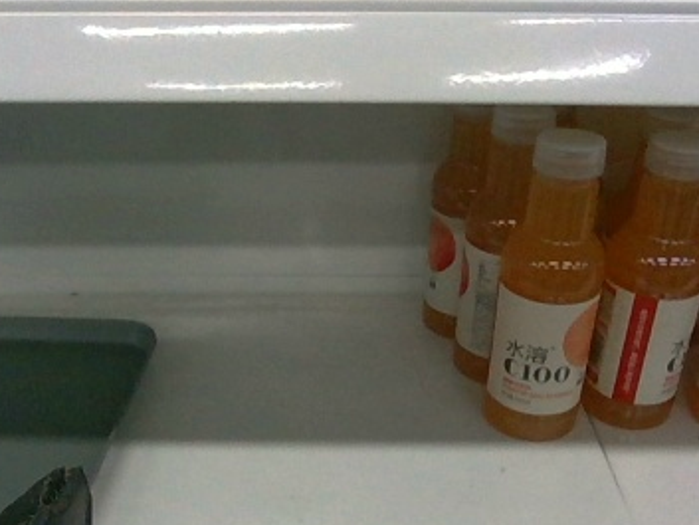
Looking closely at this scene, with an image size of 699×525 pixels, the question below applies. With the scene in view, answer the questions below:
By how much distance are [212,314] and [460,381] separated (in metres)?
0.216

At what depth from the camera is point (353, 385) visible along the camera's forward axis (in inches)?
22.54

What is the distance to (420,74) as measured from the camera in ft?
0.871

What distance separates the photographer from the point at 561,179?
460mm

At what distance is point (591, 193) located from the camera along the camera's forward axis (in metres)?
0.464

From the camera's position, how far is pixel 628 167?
50.3cm

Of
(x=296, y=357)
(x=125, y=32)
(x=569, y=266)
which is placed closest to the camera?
(x=125, y=32)

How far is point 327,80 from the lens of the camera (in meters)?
0.264

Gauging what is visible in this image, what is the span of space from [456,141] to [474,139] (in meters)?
0.021

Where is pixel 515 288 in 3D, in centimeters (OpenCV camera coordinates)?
(10.0, 1.6, 48.2)

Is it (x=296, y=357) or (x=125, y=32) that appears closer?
(x=125, y=32)

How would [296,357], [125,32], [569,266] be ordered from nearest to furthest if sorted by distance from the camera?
[125,32], [569,266], [296,357]

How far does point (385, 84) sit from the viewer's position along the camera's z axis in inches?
10.46

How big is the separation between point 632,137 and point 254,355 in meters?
0.308

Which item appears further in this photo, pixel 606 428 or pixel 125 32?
pixel 606 428

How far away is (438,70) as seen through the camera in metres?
0.265

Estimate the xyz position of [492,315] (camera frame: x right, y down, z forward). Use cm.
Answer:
(9.7, 3.7, 54.5)

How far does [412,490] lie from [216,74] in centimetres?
30.4

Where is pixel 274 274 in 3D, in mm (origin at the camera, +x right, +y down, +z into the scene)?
(-64, 11, 683)

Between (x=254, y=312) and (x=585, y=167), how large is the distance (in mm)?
311

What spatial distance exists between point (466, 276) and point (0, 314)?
0.387m

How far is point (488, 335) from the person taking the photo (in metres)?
0.554
